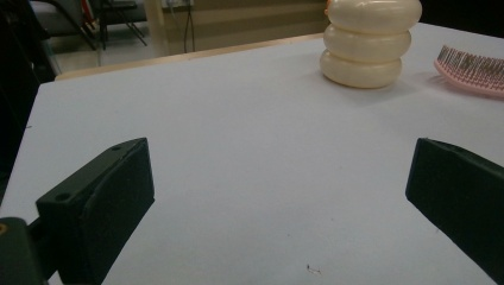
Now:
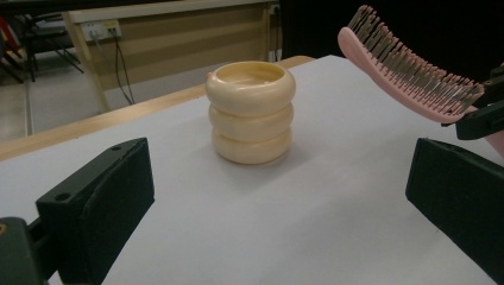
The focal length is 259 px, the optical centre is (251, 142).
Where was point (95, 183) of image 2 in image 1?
on the gripper
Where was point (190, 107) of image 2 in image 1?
[286, 48]
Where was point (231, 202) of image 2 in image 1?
[348, 111]
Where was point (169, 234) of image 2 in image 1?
[296, 124]
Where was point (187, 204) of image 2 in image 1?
[306, 108]
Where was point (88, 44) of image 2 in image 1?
[164, 11]
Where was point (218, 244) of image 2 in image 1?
[344, 135]
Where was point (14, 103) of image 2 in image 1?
[89, 67]
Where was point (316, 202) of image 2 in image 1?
[434, 119]
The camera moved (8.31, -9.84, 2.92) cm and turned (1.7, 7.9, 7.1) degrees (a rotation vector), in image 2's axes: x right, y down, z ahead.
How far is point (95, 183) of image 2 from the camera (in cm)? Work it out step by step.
Match in image 1: it moves with the camera, so can't triangulate
Depth ≈ 6.3 cm
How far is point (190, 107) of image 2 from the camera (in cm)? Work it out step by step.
Match in image 1: (286, 48)
Lens distortion: small
With the camera's turn undone = (286, 48) rotated by (-1.7, -7.9, -7.1) degrees = (239, 56)
Parallax in y = 56 - 107 = -51 px
Pixels from centre = 56 - 142 = -86 px
Depth = (focal length · move down - pixels from centre · move ahead) / parallax = (259 · (-9.84) - (-86) · 2.92) / (-51) = (-2548.56 - (-251.12)) / (-51) = -2297.44 / (-51) = 45.0 cm
